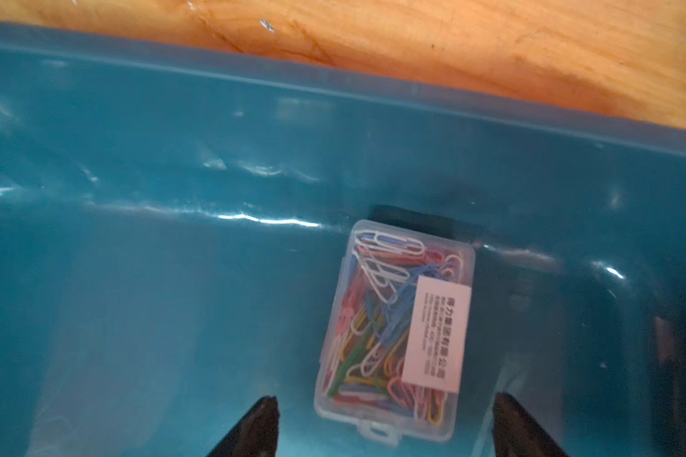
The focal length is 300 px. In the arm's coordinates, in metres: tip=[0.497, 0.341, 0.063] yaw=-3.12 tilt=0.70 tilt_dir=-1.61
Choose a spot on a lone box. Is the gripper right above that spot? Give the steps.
Lone box: at (391, 331)
Spot straight below the gripper: (383, 386)
Gap right in the image ≈ 0.001 m
Gap up in the image ≈ 0.023 m
Image right, in the arm's axes = (cos(yaw), sin(yaw)) = (cos(-3.12), sin(-3.12)) = (-1.000, -0.022)
Image up, in the arm's axes = (-sin(yaw), cos(yaw)) = (0.022, -1.000)
Move = gap right × image right + gap up × image up = 0.001 × (-1.000, -0.022) + 0.023 × (0.022, -1.000) = (0.000, -0.023) m
New position = tip + move = (0.497, 0.341) + (0.000, -0.023) = (0.497, 0.318) m
Length of the move = √(0.000² + (-0.023)²) = 0.023 m
Lined up (within 0.02 m)? 0.023 ≥ 0.02, so no
